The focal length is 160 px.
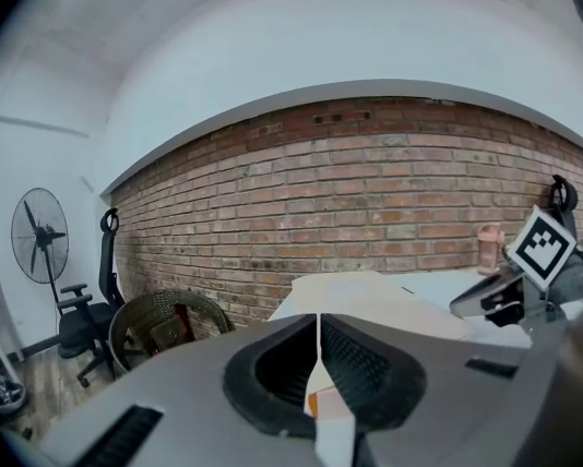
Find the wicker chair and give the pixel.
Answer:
(166,328)

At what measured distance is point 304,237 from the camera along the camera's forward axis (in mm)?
638

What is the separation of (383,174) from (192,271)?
3.488ft

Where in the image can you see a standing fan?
[39, 236]

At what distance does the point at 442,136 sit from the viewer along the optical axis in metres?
0.41

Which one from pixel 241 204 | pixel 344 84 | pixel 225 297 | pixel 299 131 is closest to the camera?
pixel 344 84

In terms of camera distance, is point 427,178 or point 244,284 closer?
point 427,178

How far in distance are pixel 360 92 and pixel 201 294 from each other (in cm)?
122.1

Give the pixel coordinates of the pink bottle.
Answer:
[490,248]

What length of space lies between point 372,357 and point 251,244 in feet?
2.30

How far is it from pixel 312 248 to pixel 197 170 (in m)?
0.74

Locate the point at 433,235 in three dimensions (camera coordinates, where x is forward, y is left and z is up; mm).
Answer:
(465, -514, -8)

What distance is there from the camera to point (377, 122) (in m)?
0.50

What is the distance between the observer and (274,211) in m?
0.67

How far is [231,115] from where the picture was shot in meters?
0.60

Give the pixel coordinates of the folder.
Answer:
[364, 298]

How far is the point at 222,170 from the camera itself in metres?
0.75

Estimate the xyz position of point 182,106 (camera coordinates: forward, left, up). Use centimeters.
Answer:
(65.5, 58.3, 64.4)

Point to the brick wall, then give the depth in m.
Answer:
(346, 190), 0.567 m

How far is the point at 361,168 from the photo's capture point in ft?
1.77

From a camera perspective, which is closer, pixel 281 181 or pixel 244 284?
pixel 281 181

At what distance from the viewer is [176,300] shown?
0.78 metres
